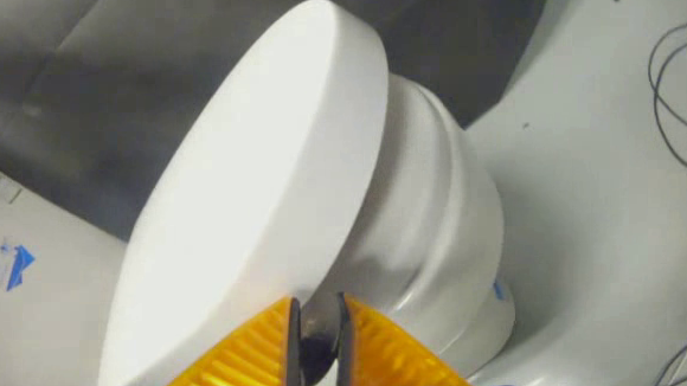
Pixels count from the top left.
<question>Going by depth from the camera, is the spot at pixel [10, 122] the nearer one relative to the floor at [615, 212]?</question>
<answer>no</answer>
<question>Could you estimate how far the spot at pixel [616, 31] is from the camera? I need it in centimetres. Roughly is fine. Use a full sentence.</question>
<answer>The spot at pixel [616, 31] sits 62 centimetres from the camera.</answer>
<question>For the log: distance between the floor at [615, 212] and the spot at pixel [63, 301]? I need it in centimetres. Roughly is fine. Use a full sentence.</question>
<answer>The distance from the floor at [615, 212] to the spot at pixel [63, 301] is 75 centimetres.</answer>
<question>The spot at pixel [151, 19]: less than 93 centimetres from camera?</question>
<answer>yes</answer>
